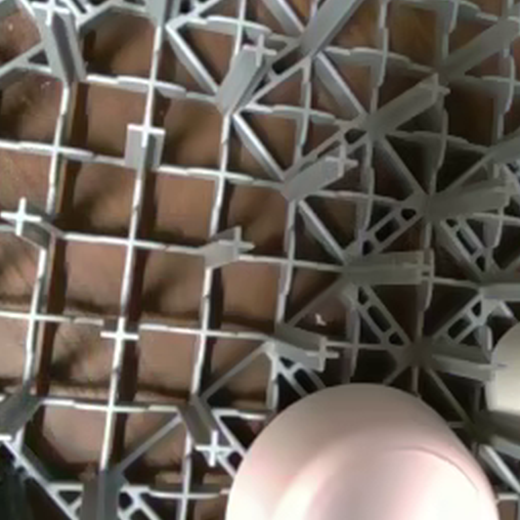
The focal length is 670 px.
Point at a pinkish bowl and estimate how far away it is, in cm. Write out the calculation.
Position in the image: (359, 498)
Opposite edges: (228, 502), (496, 502)
Apparent span = 496 − 228 = 268 px
Physical span ≈ 11.1 cm
Distance = focal length × physical span ÷ apparent span = 670 × 11.1 ÷ 268 = 27.8 cm
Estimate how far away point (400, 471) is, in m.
0.259
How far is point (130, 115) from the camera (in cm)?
32.7
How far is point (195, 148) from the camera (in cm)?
33.5
